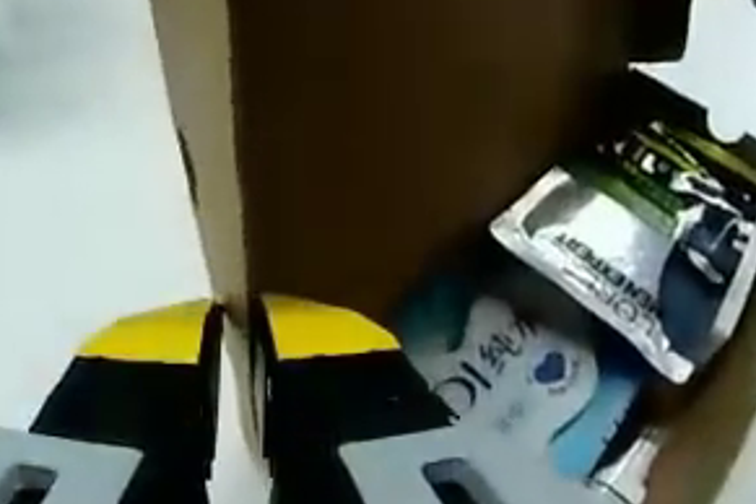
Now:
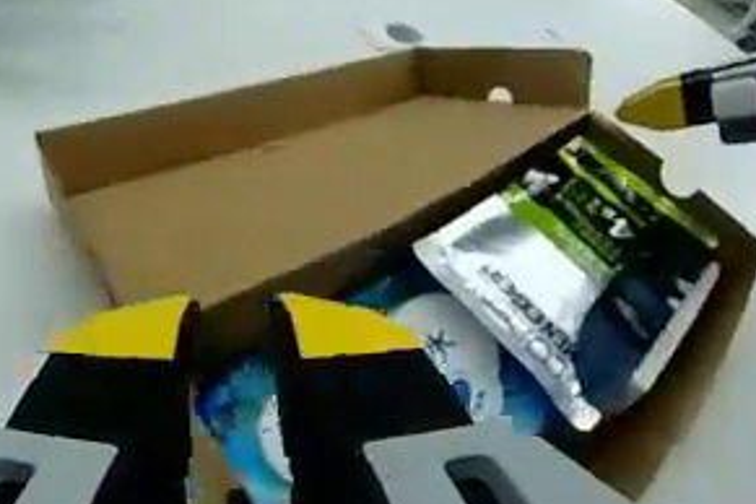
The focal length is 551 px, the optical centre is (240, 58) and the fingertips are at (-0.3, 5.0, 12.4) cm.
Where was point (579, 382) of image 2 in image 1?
[667, 337]
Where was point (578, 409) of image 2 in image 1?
[671, 362]
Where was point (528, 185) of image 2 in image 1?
[585, 150]
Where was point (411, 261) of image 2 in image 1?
[489, 240]
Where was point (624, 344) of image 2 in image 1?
[702, 293]
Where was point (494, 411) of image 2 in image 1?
[590, 379]
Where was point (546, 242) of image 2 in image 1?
[612, 204]
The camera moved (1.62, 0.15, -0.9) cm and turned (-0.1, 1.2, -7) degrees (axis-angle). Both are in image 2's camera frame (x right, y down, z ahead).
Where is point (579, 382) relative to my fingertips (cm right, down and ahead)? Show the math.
Match in image 1: (667, 337)
Lens distortion: too large to triangulate
Depth: about 16.3 cm
Right of the camera: about 13.8 cm
Down from the camera: about 13.2 cm
Offset = (right, down, depth) - fingertips = (13.8, 13.2, 16.3) - (-0.3, 5.0, 12.4) = (14.1, 8.2, 3.9) cm
Between the fingers? no
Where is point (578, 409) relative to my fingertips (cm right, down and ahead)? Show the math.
Match in image 1: (671, 362)
Lens distortion: too large to triangulate
Depth: about 15.2 cm
Right of the camera: about 13.2 cm
Down from the camera: about 13.7 cm
Offset = (right, down, depth) - fingertips = (13.2, 13.7, 15.2) - (-0.3, 5.0, 12.4) = (13.5, 8.7, 2.8) cm
Between the fingers? no
